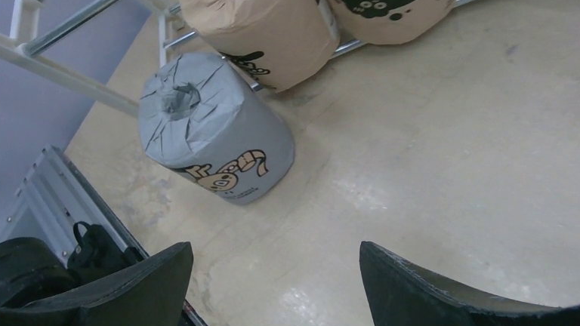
If objects were handed over in order from the top of the image to the bottom, which of the tan roll at pixel (262, 19) or the grey paper towel roll at pixel (213, 134) would be handed over last?
A: the tan roll B: the grey paper towel roll
B
To drag a selection box from the center of the tan roll at pixel (262, 19) to the center of the grey paper towel roll at pixel (213, 134) in top-origin pixel coordinates, would the y displacement be negative or positive?
A: negative B: positive
B
